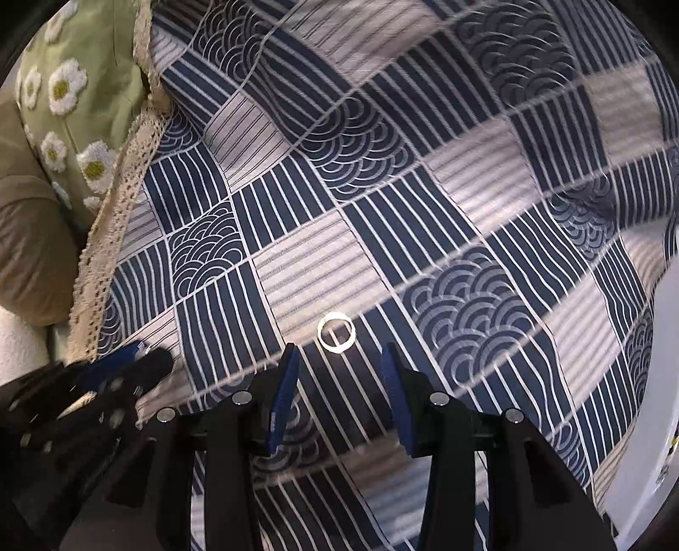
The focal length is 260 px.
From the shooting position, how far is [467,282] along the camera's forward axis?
14.9 centimetres

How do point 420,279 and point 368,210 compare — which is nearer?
point 420,279

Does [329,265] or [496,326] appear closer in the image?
[496,326]

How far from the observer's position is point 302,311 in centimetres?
16.2

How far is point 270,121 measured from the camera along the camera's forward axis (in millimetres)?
181

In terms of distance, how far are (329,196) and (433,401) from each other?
0.158 meters

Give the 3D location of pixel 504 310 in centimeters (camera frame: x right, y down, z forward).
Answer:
(10.5, 1.8, 13.9)

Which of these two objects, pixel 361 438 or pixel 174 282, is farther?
pixel 174 282

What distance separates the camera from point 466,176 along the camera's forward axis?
16.6cm

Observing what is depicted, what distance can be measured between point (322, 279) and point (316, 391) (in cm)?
7.0

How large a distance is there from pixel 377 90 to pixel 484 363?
18.7 cm

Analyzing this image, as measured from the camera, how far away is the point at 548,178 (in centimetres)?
13.9

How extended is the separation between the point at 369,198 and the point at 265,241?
8.2 cm

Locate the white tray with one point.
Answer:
[654,424]

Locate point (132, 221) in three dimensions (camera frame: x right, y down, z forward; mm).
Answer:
(-181, -54, 175)

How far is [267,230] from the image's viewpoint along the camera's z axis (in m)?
0.187

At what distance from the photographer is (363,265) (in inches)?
6.51

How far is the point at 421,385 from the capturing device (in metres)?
0.087
